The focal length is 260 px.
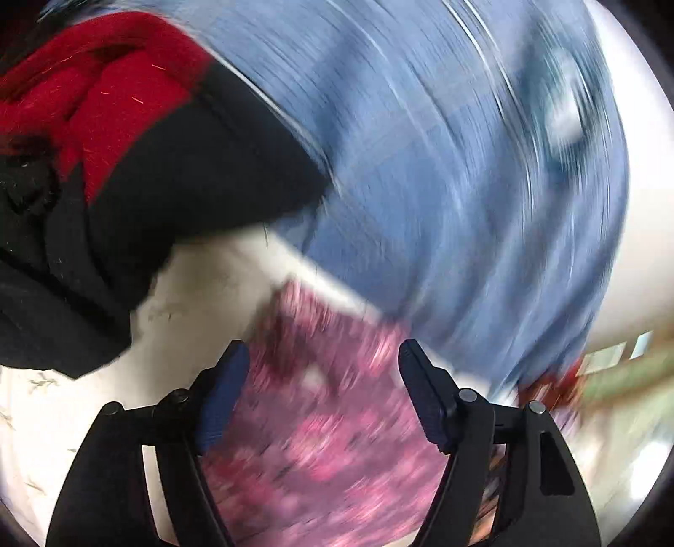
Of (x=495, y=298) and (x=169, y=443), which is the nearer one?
(x=169, y=443)

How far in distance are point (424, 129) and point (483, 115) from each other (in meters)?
0.044

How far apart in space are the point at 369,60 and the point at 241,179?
0.302 feet

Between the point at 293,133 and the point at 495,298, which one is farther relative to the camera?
the point at 495,298

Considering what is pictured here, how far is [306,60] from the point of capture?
97 millimetres

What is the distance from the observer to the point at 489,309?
243mm

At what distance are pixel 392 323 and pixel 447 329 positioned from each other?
71mm

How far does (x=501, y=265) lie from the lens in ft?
0.658

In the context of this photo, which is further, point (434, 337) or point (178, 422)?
point (434, 337)

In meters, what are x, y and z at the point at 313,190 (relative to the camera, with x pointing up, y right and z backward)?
(0.051, -0.008, -0.148)

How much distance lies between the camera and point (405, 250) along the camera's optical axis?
18.5 centimetres

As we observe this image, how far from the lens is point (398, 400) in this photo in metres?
0.231

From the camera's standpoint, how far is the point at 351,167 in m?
0.141

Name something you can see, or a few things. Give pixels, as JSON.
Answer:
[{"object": "pink patterned cloth", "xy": [329, 425]}]

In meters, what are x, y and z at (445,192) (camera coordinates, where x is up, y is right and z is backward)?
(0.056, 0.079, -0.153)

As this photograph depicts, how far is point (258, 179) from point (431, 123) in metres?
0.102

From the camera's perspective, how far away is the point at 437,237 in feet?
0.585

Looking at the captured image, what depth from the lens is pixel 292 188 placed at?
0.141 m
